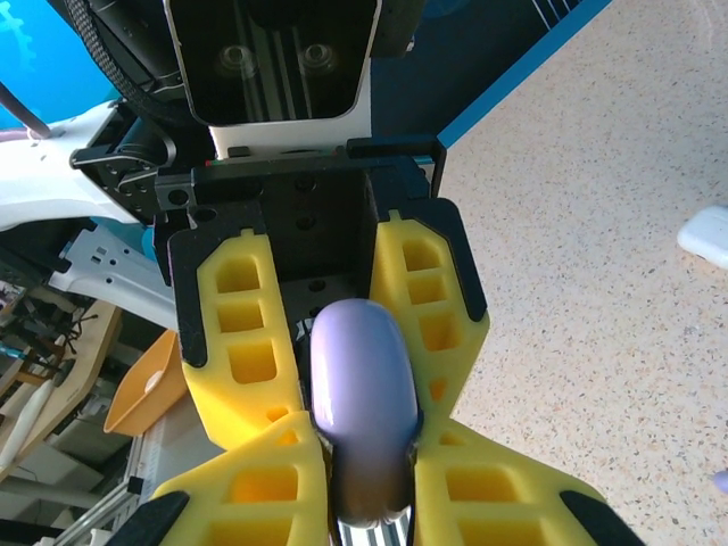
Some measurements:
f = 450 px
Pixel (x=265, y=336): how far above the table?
It's 0.324m up.
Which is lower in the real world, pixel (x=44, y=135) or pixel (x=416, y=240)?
Pixel (x=416, y=240) is lower.
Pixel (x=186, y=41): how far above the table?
Its height is 0.374m.
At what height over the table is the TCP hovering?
I'd estimate 0.305m.
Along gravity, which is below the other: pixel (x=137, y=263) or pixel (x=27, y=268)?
It's pixel (x=137, y=263).
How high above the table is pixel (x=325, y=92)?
Its height is 0.344m.
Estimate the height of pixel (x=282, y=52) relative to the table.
It's 0.358m up.
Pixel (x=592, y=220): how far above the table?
It's 0.000m up.
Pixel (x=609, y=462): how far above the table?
It's 0.000m up.
